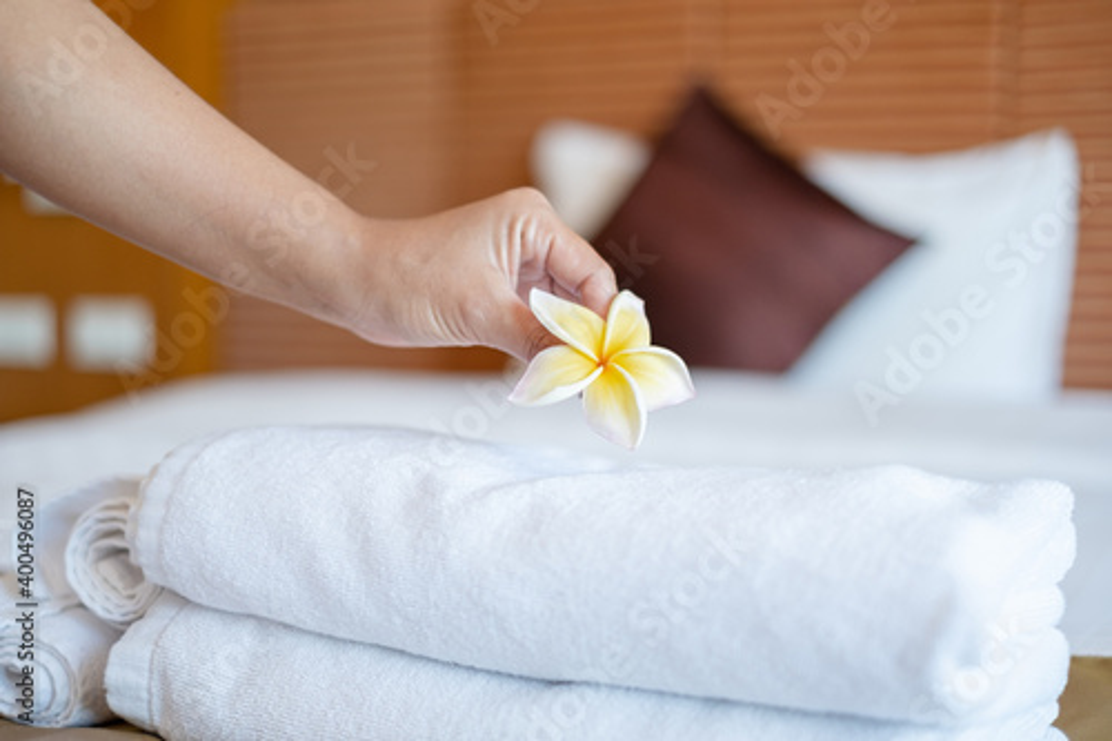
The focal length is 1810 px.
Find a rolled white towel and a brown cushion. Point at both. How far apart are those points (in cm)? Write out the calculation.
Rolled white towel: at (628, 568), depth: about 73.0 cm
Brown cushion: at (737, 245), depth: about 194.6 cm
Offset across the image: about 27.0 cm
Depth offset = 194.6 - 73.0 = 121.6 cm
Distance = sqrt(offset across the image^2 + depth offset^2) = sqrt(27.0^2 + 121.6^2) = 124.6 cm
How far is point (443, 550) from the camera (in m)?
0.758
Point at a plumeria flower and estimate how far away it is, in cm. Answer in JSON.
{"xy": [603, 366], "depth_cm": 83.4}
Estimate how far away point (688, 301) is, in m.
1.947
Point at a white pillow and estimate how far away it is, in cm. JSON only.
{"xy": [924, 277], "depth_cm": 185.5}
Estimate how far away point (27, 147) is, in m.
0.901
